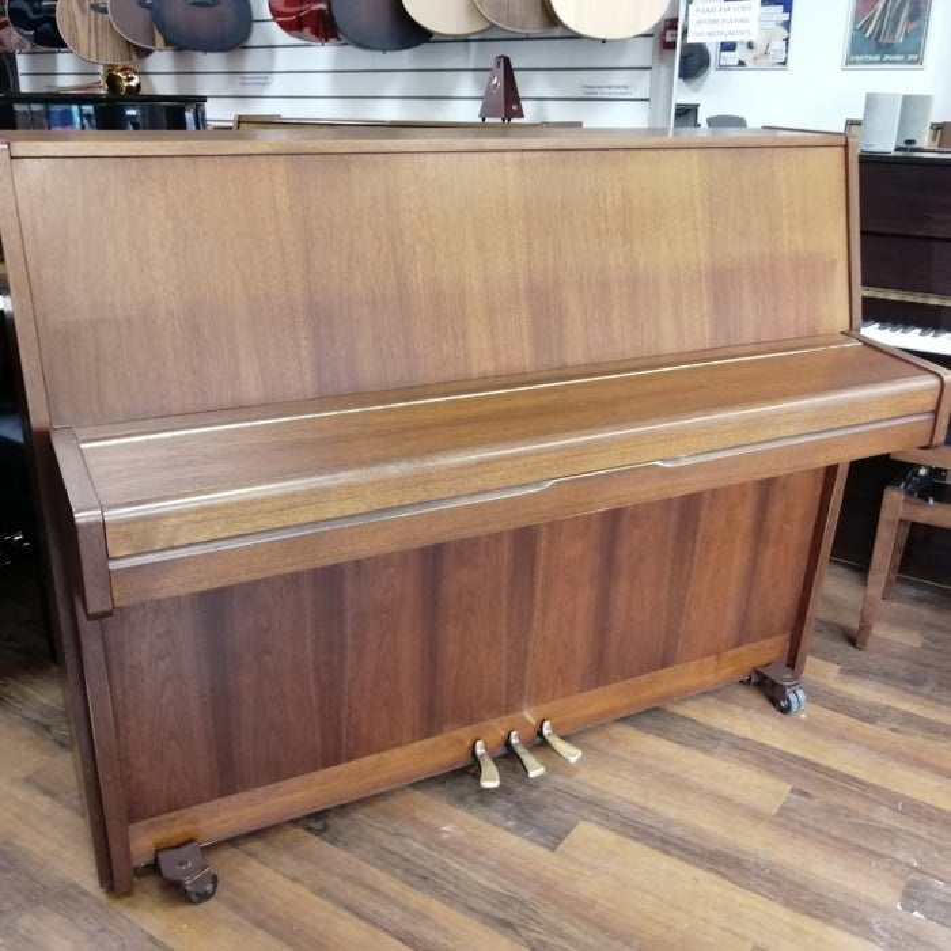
### For this image, determine the depth of the piano lower board.
The depth is 262 cm.

### For this image, determine the depth of the spot at (x=113, y=319).
The depth is 224 cm.

### For this image, determine the depth of the three piano pedals.
The depth is 273 cm.

### For this image, determine the depth of the piano caster wheel at (x=188, y=872).
The depth is 245 cm.

### For this image, determine the depth of the stool leg at (x=879, y=561).
The depth is 315 cm.

### For this image, determine the depth of the spot at (x=175, y=648).
The depth is 238 cm.

### Distance of the stool leg at (x=879, y=561) relative to the piano caster wheel at (x=188, y=872)?
It's about 155 cm.

### What's the distance from my viewpoint to the spot at (x=504, y=556)?
Somewhere near 260 cm.

